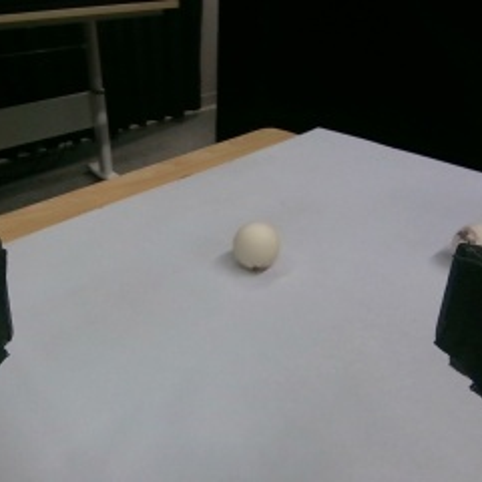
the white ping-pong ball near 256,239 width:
36 mm.
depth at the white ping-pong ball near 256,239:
357 mm.
